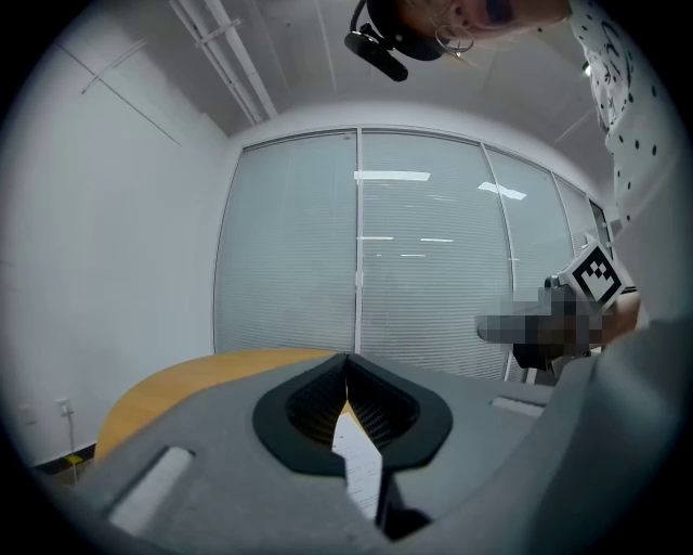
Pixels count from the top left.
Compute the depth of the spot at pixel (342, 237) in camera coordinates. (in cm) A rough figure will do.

Around 103 centimeters.

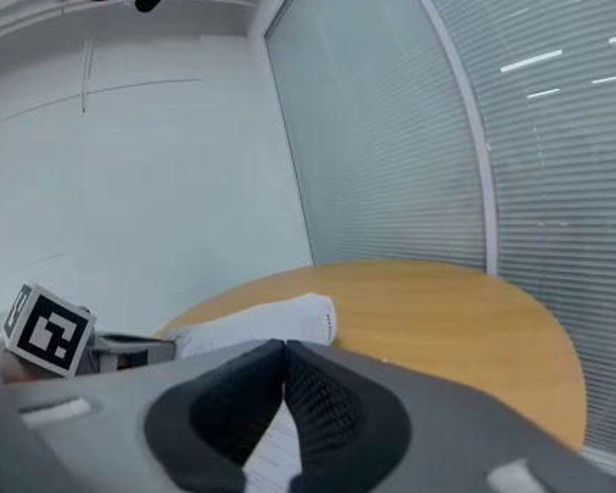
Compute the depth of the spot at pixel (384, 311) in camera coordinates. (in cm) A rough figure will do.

Around 51 centimeters.

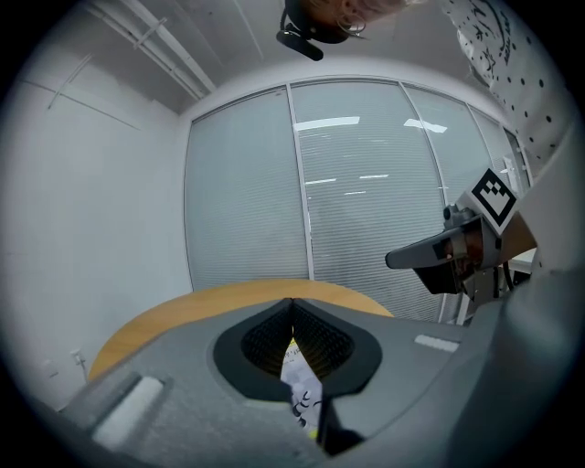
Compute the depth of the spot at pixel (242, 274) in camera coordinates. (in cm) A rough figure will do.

Around 101 centimeters.

